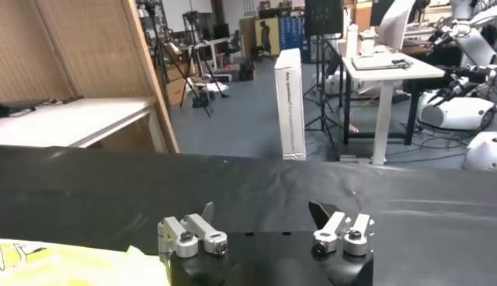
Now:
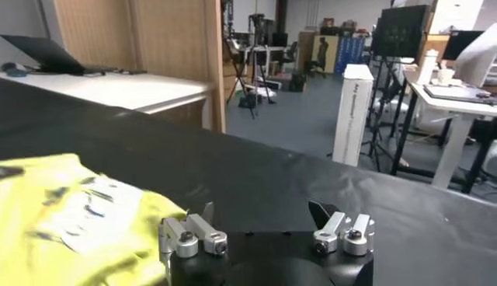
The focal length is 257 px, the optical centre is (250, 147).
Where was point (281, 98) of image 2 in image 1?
[233, 89]
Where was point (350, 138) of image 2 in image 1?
[293, 123]
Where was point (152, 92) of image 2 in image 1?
[90, 120]
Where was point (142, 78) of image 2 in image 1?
[77, 105]
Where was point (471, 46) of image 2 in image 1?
[389, 12]
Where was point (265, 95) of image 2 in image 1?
[216, 90]
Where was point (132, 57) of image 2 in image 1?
[65, 83]
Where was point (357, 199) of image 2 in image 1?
[282, 193]
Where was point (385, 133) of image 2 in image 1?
[334, 104]
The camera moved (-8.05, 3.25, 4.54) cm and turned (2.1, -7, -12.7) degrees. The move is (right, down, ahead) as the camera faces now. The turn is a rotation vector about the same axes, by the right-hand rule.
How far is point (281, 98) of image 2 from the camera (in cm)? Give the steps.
Match in image 1: (233, 89)
Lens distortion: small
With the camera's turn undone = (233, 89) rotated by (-2.1, 7, 12.7) degrees = (276, 100)
Shift in x = 276 - 281 = -5 px, too small to triangulate
Depth ≈ 444.8 cm
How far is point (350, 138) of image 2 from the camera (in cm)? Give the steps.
Match in image 1: (293, 123)
Lens distortion: small
With the camera's turn undone = (293, 123) rotated by (-2.1, 7, 12.7) degrees = (329, 146)
Shift in x = 329 - 350 = -21 px
Pixels from centre = 329 - 250 = 79 px
Depth = (focal length * move right - pixels from centre * move ahead) / shift = (257 * (-8.05) - 79 * 4.54) / (-21) = (-2068.85 - 358.66) / (-21) = -2427.51 / (-21) = 115.6 cm
